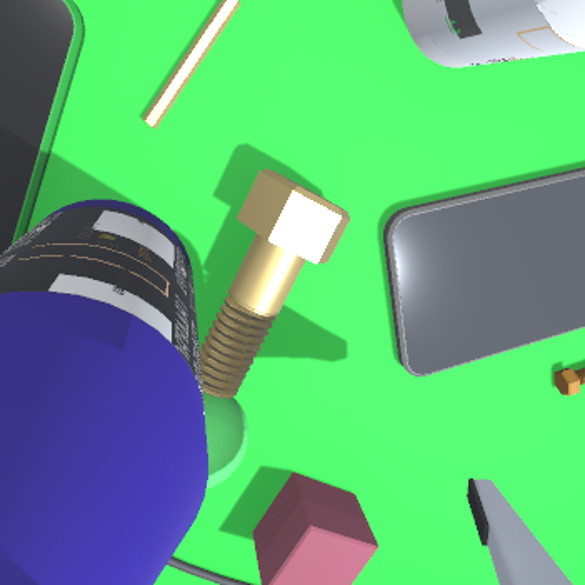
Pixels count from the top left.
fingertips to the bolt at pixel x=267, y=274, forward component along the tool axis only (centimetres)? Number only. 3.4
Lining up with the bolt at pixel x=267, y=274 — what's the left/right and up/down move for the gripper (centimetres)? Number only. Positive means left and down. (+1.7, -6.4)
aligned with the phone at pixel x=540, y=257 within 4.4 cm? no
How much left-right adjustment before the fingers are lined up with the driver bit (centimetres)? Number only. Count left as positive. +3.8
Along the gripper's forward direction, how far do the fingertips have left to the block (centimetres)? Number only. 2.2
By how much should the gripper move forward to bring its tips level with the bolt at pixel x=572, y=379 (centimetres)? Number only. 8.6
